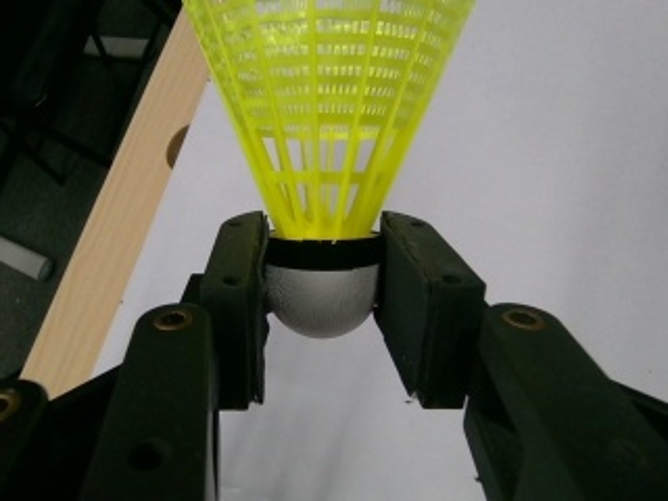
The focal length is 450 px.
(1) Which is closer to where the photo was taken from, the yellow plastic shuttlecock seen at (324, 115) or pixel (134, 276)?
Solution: the yellow plastic shuttlecock seen at (324, 115)
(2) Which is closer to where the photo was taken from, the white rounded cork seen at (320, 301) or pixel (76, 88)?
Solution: the white rounded cork seen at (320, 301)
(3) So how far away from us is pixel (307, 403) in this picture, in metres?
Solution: 0.282 m
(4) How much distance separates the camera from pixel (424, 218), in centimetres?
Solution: 29.3 cm
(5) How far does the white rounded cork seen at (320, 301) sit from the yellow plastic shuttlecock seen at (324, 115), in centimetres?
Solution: 3.6 cm
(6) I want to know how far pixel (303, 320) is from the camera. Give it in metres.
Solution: 0.093 m
